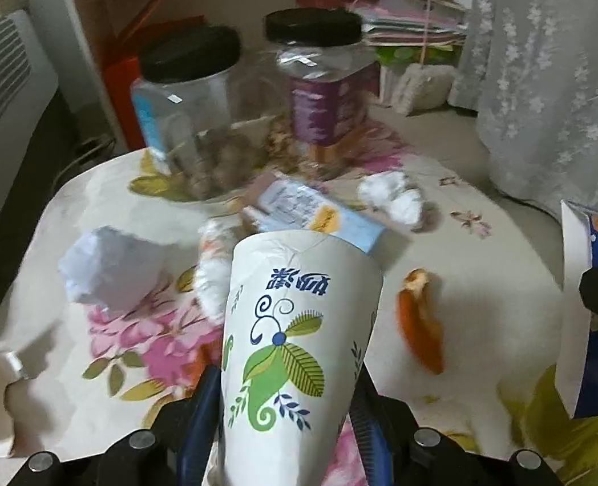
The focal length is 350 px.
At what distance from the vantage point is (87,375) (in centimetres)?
24.2

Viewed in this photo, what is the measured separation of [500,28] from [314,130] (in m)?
0.693

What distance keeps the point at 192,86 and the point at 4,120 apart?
1.956ft

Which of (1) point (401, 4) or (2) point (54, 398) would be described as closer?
(2) point (54, 398)

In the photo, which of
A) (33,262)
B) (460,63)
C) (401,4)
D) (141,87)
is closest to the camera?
(141,87)

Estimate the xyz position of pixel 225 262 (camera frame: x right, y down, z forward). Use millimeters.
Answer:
(-58, 15, 272)

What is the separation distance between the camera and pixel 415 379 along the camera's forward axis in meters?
0.241

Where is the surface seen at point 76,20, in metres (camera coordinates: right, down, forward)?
(-0.444, -0.481, 0.510)

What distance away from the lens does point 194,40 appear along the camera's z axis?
0.872 ft

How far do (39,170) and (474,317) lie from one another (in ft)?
2.908

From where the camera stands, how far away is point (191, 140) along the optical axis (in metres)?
0.302

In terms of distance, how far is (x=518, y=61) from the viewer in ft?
1.992

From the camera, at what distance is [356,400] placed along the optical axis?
0.097 m

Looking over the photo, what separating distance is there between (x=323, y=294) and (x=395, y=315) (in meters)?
0.203

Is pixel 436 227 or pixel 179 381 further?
pixel 436 227

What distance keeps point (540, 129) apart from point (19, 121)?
1.099m

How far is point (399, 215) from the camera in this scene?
310 mm

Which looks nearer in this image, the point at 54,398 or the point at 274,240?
the point at 274,240

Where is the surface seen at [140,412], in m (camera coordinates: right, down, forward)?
(-0.121, 0.126, 0.225)

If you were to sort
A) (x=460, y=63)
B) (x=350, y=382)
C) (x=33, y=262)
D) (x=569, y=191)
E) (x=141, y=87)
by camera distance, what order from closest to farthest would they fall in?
(x=350, y=382) → (x=141, y=87) → (x=33, y=262) → (x=569, y=191) → (x=460, y=63)

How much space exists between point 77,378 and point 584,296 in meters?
0.350

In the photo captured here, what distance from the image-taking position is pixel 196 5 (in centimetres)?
90.3

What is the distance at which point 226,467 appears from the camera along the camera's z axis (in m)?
0.075
